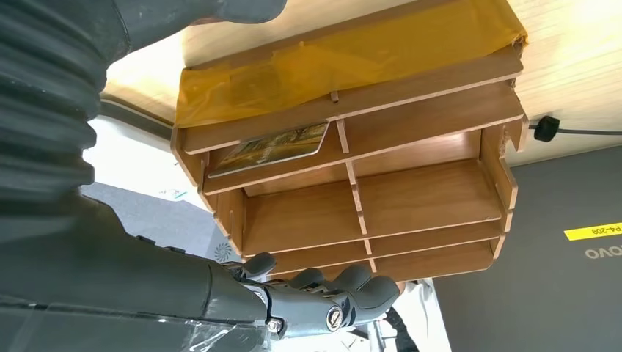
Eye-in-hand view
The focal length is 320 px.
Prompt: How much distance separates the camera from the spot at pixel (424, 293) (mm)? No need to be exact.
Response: 1003 millimeters

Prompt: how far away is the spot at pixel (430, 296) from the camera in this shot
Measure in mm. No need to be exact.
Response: 999 millimeters

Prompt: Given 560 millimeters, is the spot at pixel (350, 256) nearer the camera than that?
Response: Yes

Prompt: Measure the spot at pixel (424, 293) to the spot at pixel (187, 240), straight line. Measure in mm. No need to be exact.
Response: 2371 millimeters

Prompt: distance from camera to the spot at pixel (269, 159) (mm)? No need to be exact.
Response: 151 millimeters

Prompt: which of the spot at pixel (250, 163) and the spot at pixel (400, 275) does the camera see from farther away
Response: The spot at pixel (400, 275)

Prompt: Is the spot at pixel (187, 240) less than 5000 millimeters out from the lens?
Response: Yes

